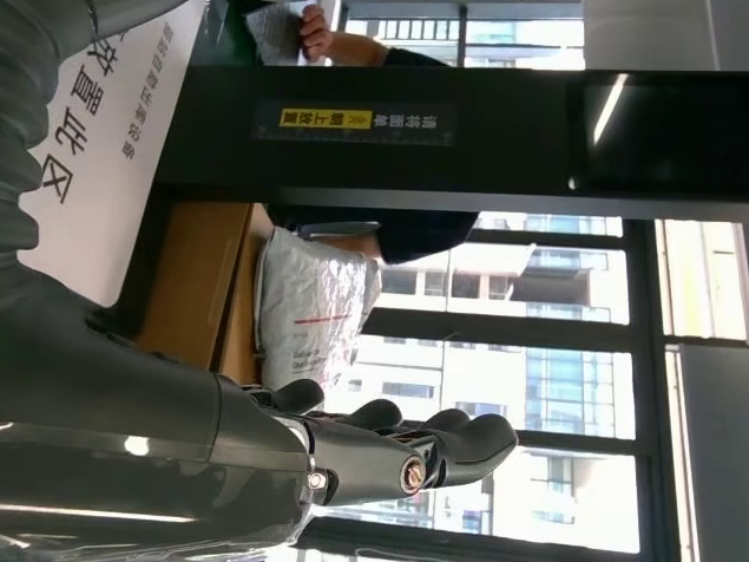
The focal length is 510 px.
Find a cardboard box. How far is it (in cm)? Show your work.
Pixel: (198, 317)
Opposite edges: (153, 285), (252, 294)
Span in the image = √((252 - 153)² + (294 - 285)²) = 99 px
Actual span ≈ 10.2 cm
Distance = focal length · actual span / span in the image = 510 · 10.2 / 99 = 52.5 cm
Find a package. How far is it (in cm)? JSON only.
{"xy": [316, 279], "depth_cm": 59.6}
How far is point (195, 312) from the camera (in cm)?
51.7
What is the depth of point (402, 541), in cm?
294.5
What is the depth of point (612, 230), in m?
3.237
